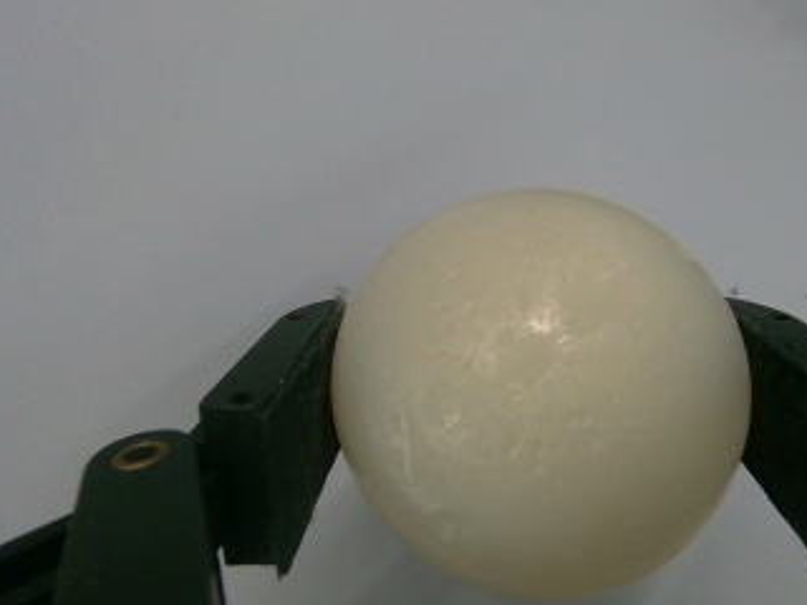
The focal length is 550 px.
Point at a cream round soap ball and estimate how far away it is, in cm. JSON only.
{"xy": [543, 381], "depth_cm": 7.1}
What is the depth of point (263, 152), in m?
0.189
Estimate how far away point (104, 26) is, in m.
0.218
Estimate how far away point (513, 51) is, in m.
0.217
